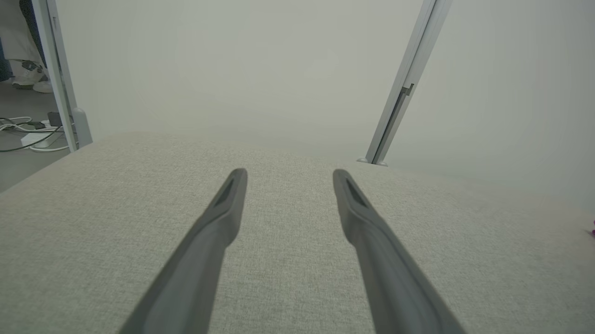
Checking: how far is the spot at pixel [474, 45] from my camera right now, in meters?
around 0.605m
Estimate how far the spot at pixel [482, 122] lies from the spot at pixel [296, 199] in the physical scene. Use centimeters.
around 72.6cm
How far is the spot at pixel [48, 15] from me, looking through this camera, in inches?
around 24.5in
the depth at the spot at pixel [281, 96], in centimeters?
around 70.4cm
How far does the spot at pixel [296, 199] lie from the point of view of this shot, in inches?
around 12.3in
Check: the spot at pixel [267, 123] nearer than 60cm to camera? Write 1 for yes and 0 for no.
0
